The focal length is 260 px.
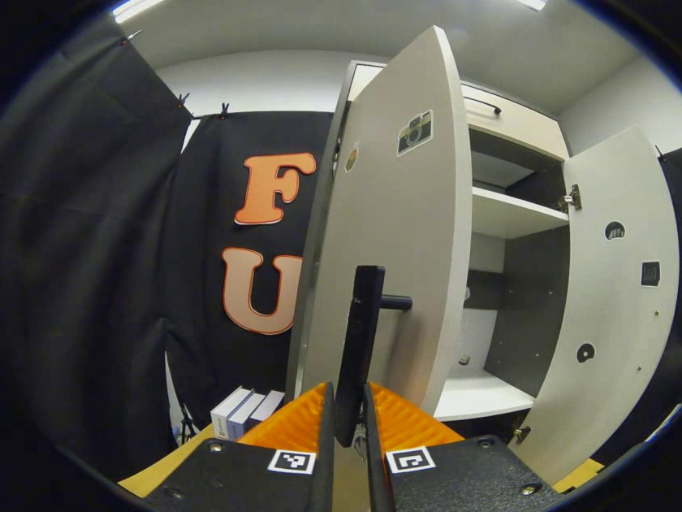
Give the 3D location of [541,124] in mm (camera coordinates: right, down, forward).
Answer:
(466, -349, 391)

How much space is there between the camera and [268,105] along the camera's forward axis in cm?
114.5

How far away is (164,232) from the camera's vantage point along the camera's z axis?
824 millimetres

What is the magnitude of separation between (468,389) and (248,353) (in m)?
0.77

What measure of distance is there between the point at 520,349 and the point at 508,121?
1.964 feet

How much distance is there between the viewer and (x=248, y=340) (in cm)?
88.5

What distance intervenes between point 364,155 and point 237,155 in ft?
2.83

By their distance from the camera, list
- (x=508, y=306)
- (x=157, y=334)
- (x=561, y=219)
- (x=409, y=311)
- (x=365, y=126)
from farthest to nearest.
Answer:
(x=157, y=334) → (x=508, y=306) → (x=561, y=219) → (x=365, y=126) → (x=409, y=311)

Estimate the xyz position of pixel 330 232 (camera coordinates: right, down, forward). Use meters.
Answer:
(-0.013, -0.036, 0.340)

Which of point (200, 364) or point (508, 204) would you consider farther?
point (200, 364)

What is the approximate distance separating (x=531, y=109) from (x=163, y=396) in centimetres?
161.0

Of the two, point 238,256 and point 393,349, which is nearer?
point 393,349

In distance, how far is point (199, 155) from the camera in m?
0.91

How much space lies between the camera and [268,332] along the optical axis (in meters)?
0.89

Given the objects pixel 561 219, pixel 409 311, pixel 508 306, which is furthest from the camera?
pixel 508 306

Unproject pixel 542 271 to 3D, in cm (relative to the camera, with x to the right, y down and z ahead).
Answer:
(46.9, 4.1, 47.1)

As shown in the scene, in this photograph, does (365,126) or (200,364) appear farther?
(200,364)

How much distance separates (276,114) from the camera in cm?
95.5

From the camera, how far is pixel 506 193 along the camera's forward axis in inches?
25.78

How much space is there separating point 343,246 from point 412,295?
0.14 meters

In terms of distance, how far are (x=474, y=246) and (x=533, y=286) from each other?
22.0cm

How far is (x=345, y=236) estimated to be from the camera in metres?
0.28

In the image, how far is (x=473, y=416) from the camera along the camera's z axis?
0.35 m
